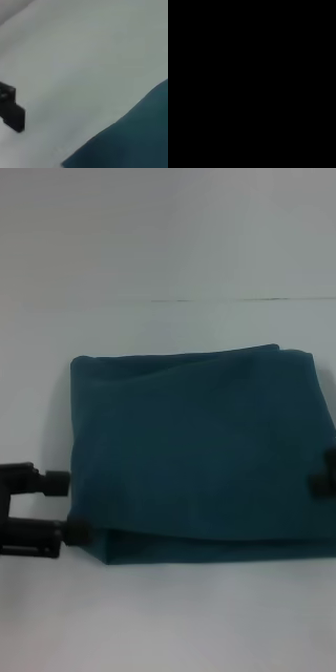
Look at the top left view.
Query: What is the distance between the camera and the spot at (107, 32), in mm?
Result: 624 mm.
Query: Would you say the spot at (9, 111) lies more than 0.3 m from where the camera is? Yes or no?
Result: Yes.
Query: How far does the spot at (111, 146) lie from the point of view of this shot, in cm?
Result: 34.8 cm.
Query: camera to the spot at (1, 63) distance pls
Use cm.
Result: 70.8 cm.
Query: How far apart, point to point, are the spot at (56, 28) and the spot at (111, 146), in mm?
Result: 395 mm.
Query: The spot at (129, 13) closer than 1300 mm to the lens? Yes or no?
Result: Yes.
